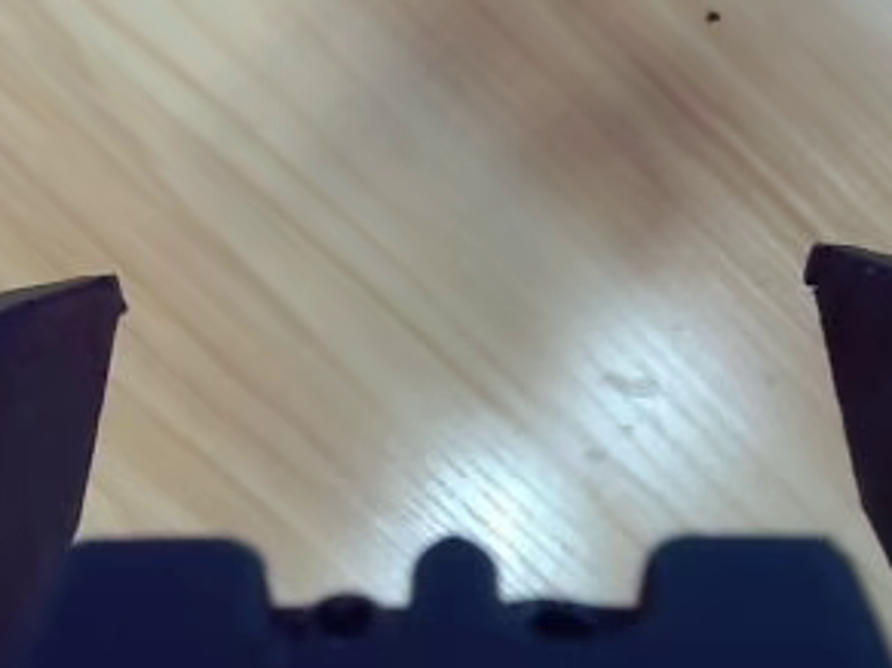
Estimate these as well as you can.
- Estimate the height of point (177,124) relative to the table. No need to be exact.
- Its height is 0 inches.
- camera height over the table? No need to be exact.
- It's 9 inches up.
